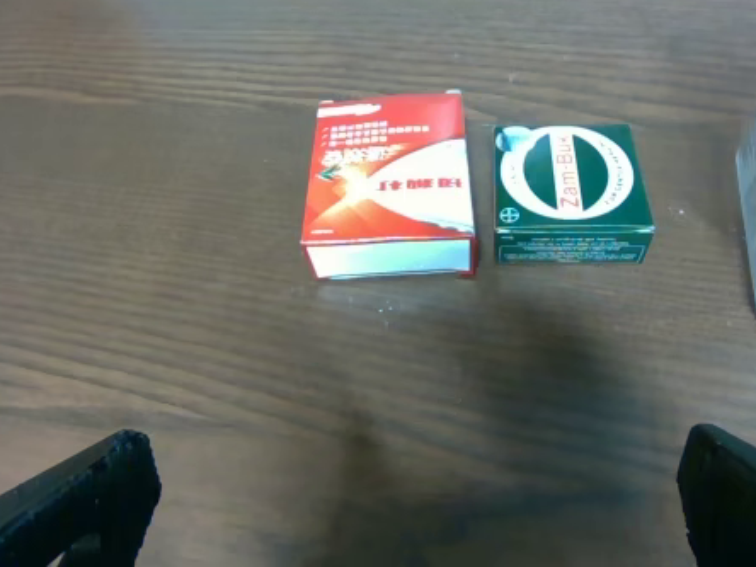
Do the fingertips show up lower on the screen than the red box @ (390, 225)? yes
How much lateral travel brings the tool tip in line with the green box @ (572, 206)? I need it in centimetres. 7.0 cm right
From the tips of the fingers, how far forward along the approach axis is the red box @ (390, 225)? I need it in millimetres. 139 mm
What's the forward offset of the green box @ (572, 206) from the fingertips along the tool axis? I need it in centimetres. 14.3 cm
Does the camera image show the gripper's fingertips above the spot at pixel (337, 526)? yes
